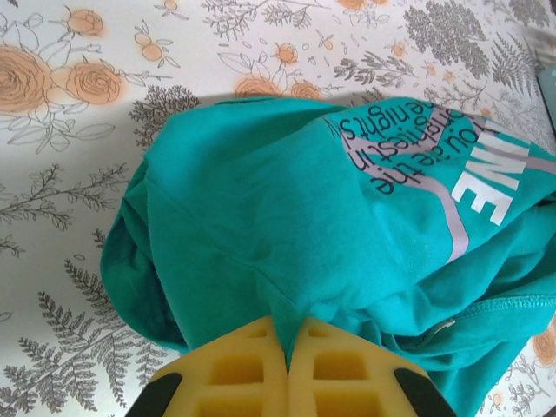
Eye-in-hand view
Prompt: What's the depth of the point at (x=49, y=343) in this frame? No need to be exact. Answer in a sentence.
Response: It's about 157 mm away.

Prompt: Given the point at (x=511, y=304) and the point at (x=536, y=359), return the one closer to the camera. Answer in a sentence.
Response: That would be the point at (x=511, y=304).

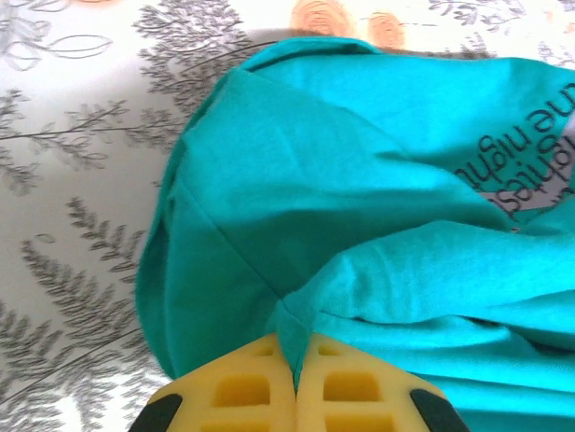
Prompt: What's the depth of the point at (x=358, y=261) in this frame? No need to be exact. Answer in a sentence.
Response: It's about 116 mm away.

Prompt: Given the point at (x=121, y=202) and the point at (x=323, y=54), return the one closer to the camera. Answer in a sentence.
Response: That would be the point at (x=121, y=202).

